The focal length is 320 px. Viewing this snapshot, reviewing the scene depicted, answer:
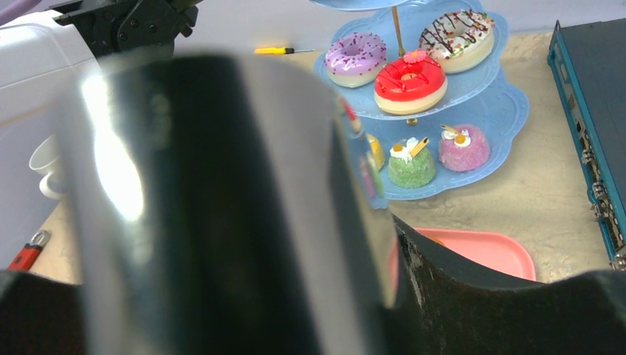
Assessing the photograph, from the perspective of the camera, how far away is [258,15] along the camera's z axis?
619 millimetres

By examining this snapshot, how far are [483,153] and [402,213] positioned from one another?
11.0 centimetres

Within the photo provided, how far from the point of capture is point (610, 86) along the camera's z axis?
0.32m

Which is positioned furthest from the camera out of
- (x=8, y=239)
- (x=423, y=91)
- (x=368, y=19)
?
(x=8, y=239)

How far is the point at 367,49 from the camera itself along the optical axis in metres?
0.34

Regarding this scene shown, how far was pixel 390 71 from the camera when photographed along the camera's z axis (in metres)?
0.31

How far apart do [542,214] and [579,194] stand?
0.04 meters

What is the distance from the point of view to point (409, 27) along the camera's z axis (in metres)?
0.37

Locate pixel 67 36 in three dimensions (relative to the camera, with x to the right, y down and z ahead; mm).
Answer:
(-175, -102, 221)

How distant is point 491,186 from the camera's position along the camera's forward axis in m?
0.35

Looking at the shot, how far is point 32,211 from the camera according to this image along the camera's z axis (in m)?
0.60

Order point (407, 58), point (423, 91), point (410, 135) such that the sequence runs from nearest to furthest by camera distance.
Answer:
point (423, 91) < point (407, 58) < point (410, 135)

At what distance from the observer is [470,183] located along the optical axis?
0.36m

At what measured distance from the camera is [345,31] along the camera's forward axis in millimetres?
398

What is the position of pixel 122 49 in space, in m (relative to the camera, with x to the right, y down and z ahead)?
(-0.151, -0.102, 0.243)

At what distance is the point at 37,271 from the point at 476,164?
68.0 centimetres

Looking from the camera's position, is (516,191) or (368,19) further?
(368,19)

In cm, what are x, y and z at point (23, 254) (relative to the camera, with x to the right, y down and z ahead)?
(-50.1, 12.0, 53.6)

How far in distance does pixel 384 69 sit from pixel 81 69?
25.6 cm

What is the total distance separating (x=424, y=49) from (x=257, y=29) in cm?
43.8

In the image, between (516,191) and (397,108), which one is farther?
(516,191)

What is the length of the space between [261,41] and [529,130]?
526mm

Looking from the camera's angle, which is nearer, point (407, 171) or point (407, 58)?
point (407, 58)
